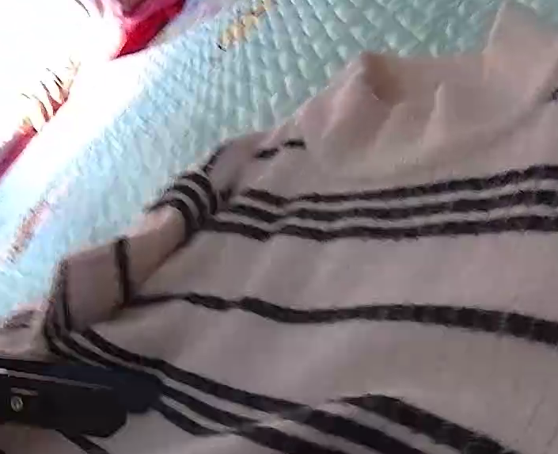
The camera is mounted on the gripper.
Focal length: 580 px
Prompt: Who's closer to the camera, pixel 516,287 or pixel 79,89?
Response: Pixel 516,287.

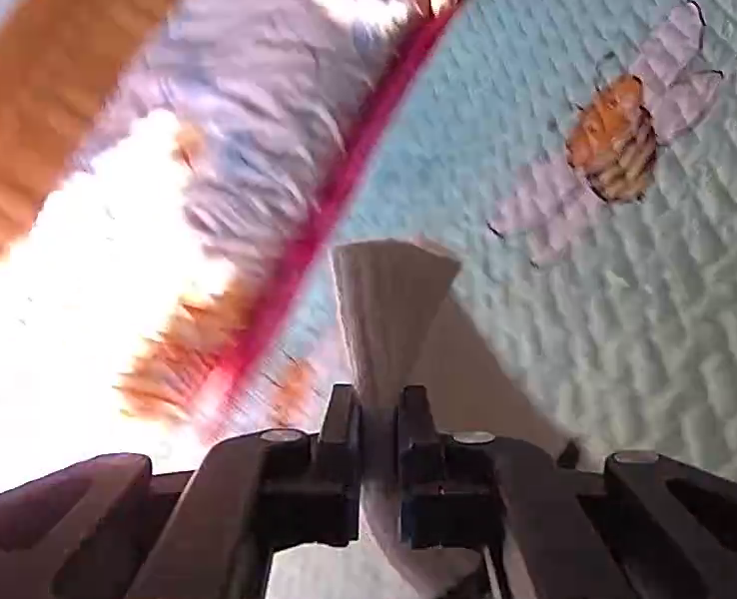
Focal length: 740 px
Prompt: Who's closer to the camera, pixel 666,405 or pixel 250,151?
Response: Pixel 666,405.

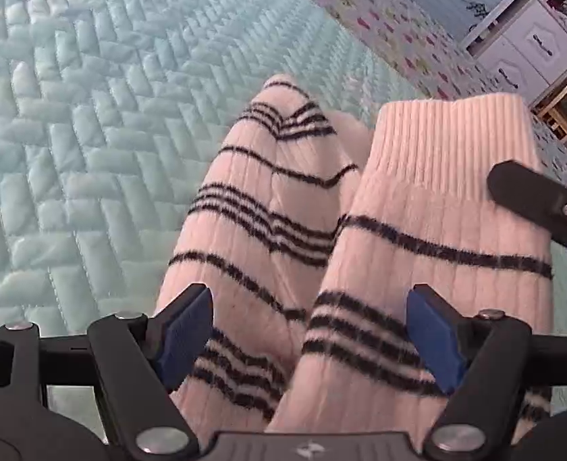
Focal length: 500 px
Prompt: Who's closer to the camera, pixel 89,64 or pixel 77,280?
Response: Pixel 77,280.

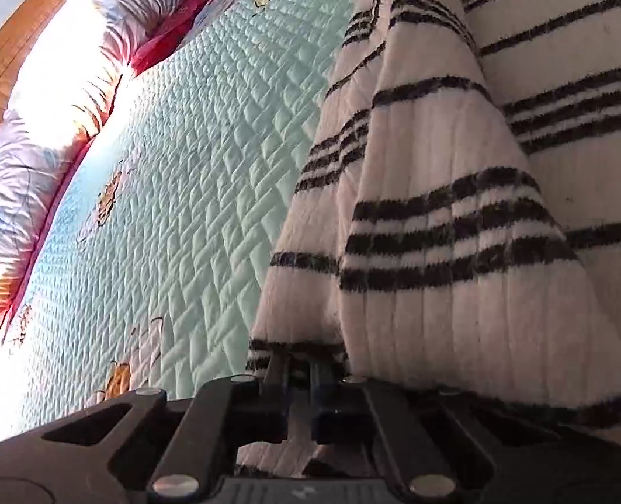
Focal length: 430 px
Prompt: Who's closer to the camera, pixel 34,230 or pixel 565,423?
Response: Pixel 565,423.

